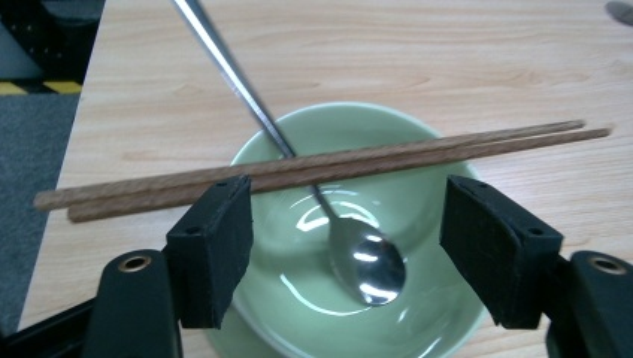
please estimate depth for the bowl seen at (418, 330)
Report lengths in mm.
about 141mm
How far back from the lens is the spoon seen at (366, 261) (mm)?
about 163mm
camera to the spot at pixel (497, 69) distance pls
Report lengths in mm.
about 298mm
Find the depth of the spot at pixel (376, 127). Report lengths in mm.
about 171mm
The spot at pixel (200, 336) — depth (mm)?
about 168mm
Range to the spot at pixel (397, 35) (mm)?
about 308mm
